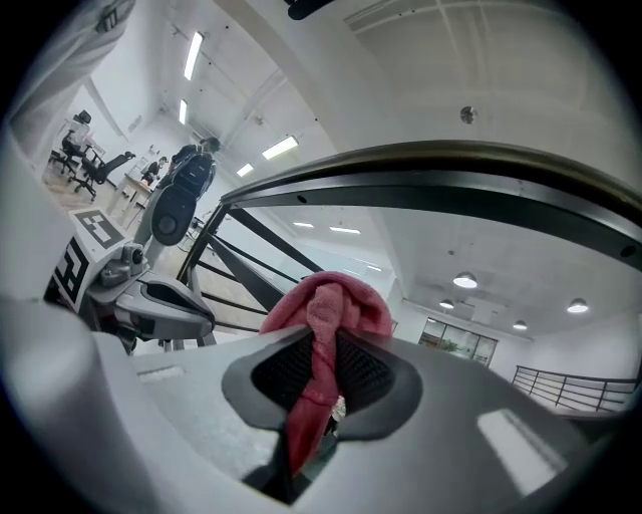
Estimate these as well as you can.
Q: How far would I have to move to get from the point at (332, 185) to the point at (264, 291) in a straight line? Report lengths in cm. Roughly is fine. Don't use digits.
A: Eighteen centimetres.
Q: Has the point at (332, 185) got more than 9.2 centimetres of space between it and the camera? Yes or no?
A: Yes.
Q: Give the 3D distance separating the point at (415, 146) and the point at (452, 335). Report lengths in cm. Roughly is fine. Don't use digits.
A: Seven hundred forty-four centimetres.
Q: What distance is the point at (264, 291) from the camera at? Report lengths in cm. Roughly is fine. Don't use digits.
A: Nineteen centimetres.
Q: What's the range from the camera to the point at (456, 226)? Report lengths in cm. Roughly is fine. Don't use digits.
A: Two hundred twenty-seven centimetres.
Q: What is the distance between the camera and the point at (444, 271)? Report lengths in cm. Roughly is fine. Don't use digits.
A: Three hundred forty centimetres.
